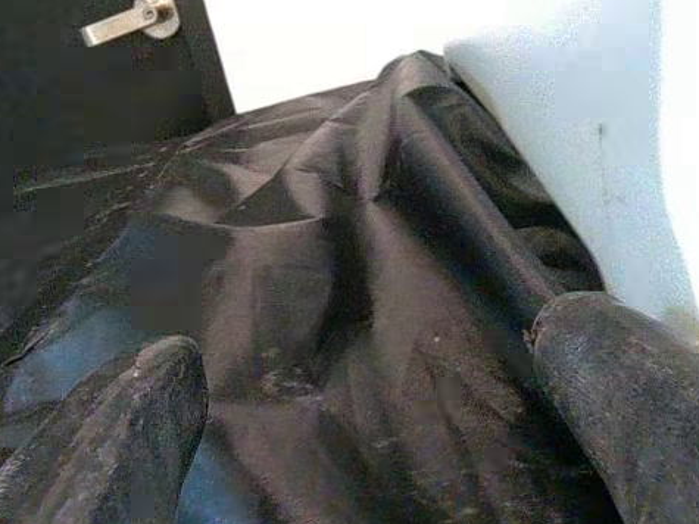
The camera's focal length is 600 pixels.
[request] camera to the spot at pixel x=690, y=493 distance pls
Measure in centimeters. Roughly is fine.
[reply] Depth: 7 cm.
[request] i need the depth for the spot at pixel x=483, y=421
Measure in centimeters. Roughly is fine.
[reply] That's 13 cm.
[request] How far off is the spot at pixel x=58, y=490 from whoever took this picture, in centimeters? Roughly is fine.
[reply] 6 cm or so.
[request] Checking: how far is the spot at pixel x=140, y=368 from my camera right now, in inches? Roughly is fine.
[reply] Roughly 3 in from the viewpoint.
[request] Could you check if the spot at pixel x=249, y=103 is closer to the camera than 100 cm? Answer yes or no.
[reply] Yes
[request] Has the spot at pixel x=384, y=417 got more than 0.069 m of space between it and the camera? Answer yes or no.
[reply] Yes
